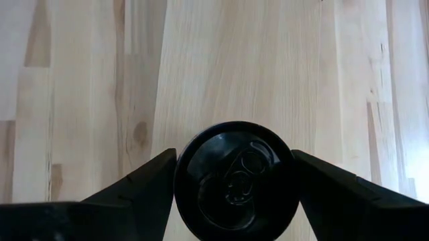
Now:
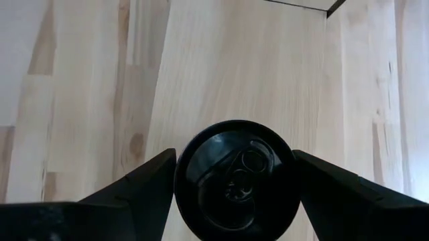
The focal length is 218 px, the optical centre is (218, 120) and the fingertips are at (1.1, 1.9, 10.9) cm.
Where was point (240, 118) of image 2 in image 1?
[241, 114]
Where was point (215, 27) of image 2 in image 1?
[213, 15]
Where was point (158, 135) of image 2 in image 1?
[162, 130]
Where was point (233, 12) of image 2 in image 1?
out of view
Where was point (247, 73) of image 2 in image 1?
[247, 62]
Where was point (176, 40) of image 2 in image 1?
[176, 28]
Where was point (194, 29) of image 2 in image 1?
[193, 17]
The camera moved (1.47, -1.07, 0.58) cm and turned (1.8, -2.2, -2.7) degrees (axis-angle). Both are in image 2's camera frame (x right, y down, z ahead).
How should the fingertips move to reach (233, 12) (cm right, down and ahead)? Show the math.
In image 1: out of view, so can't triangulate
Depth ≈ 27.0 cm
Right of the camera = (x - centre x) * depth / focal length = (233 - 218) * 27.0 / 218 = 1.9 cm
Down from the camera = (y - centre y) * depth / focal length = (12 - 120) * 27.0 / 218 = -13.4 cm
Offset = (right, down, depth) - fingertips = (1.9, -13.4, 27.0) - (1.1, 1.9, 10.9) = (0.8, -15.3, 16.1) cm
Would closing now pinch that exact spot? no
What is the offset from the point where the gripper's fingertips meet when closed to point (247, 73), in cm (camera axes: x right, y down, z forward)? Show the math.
In image 1: (247, 62)
Lens distortion: small
Without the rotation = (247, 62) rotated by (-1.8, 2.2, 2.7) degrees = (258, 71)
Disparity in x = 258 - 247 = 11 px
Pixels from centre = 258 - 218 = 40 px
Depth = (focal length * move right - pixels from centre * move ahead) / disparity = (218 * 1.47 - 40 * 0.58) / 11 = (320.46 - 23.2) / 11 = 297.26 / 11 = 27.0 cm
Right of the camera = (x - centre x) * depth / focal length = (247 - 218) * 27.0 / 218 = 3.6 cm
Down from the camera = (y - centre y) * depth / focal length = (73 - 120) * 27.0 / 218 = -5.8 cm
Offset = (right, down, depth) - fingertips = (3.6, -5.8, 27.0) - (1.1, 1.9, 10.9) = (2.5, -7.7, 16.1) cm
Would closing now pinch that exact spot? no
